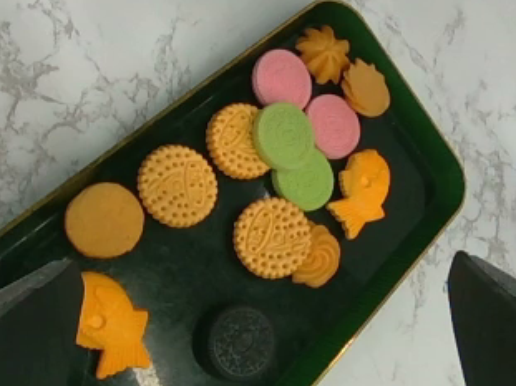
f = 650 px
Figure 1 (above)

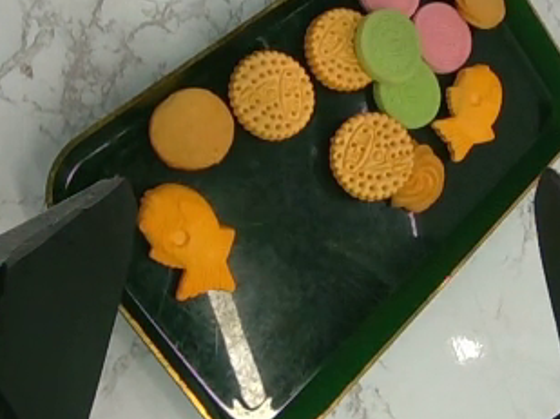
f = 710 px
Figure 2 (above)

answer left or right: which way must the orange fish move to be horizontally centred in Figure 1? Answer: Left
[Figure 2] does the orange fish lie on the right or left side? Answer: Left
